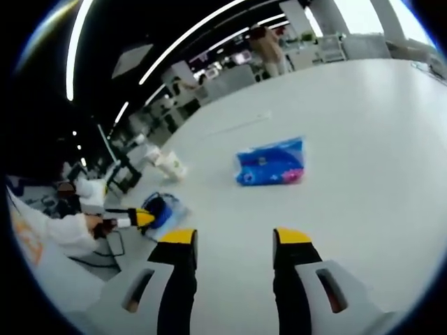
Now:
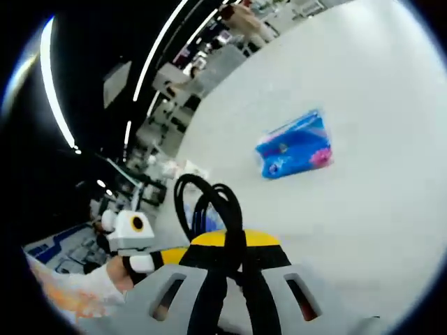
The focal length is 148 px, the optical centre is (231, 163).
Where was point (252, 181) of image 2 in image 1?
[225, 184]
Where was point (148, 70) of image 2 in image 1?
[163, 60]
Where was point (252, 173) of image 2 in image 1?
[228, 176]
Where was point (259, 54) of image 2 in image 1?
[268, 82]
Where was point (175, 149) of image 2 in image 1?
[159, 145]
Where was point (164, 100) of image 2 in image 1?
[166, 96]
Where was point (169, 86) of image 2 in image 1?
[177, 83]
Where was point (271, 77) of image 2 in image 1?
[271, 104]
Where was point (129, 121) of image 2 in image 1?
[127, 102]
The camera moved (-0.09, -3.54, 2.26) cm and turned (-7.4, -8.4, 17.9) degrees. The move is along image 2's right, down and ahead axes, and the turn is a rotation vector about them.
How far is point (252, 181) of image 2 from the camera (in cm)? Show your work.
Match in image 1: (225, 184)
Lens distortion: small
Corrected for the turn = (225, 184) rotated by (7.4, 8.4, -17.9) degrees = (250, 163)
Shift in y = 163 − 181 = -18 px
Pixels from centre = 163 − 163 = 0 px
Depth = (focal length × move down − pixels from centre × move ahead) / shift = (148 × (-3.54) − 0 × 2.26) / (-18) = (-523.92 − 0) / (-18) = -523.92 / (-18) = 29.1 cm
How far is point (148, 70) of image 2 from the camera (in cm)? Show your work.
Match in image 1: (163, 60)
Lens distortion: too large to triangulate
Estimated depth ≈ 344.0 cm
